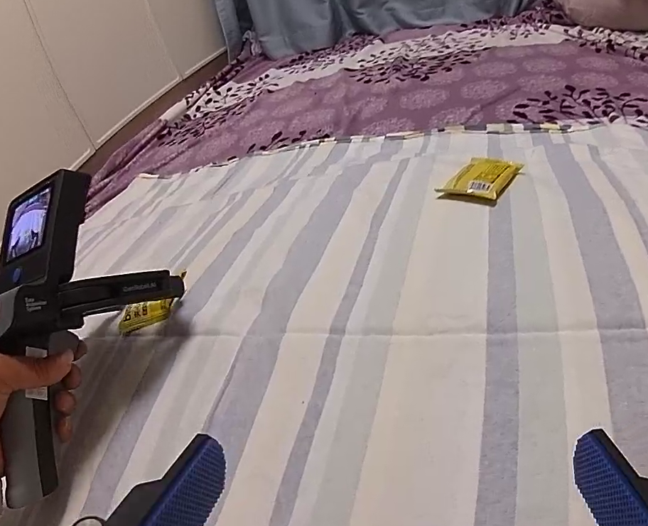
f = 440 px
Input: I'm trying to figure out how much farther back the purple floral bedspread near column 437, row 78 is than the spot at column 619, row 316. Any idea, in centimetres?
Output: 65.9 centimetres, approximately.
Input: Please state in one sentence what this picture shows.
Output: The picture shows two yellow packets on a striped cloth spread over a bed, with a hand holding a dark device at the left and two blue gripper tips at the bottom.
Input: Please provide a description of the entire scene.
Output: A bed is covered partly by a striped cloth in pale and grayish-blue tones, with purple floral bedding visible behind it. Two small yellow packets lie on the striped cloth, and a hand at the left holds a dark handheld device with a small screen. Two blue textured gripper tips appear along the bottom edge of the image.
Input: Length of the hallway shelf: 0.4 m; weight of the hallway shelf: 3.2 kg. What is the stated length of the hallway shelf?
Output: The stated length of the hallway shelf is 0.4 m.
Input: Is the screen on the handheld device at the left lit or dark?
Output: The screen is lit and displays an image.
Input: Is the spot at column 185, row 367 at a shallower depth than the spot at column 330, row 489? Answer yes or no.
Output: no
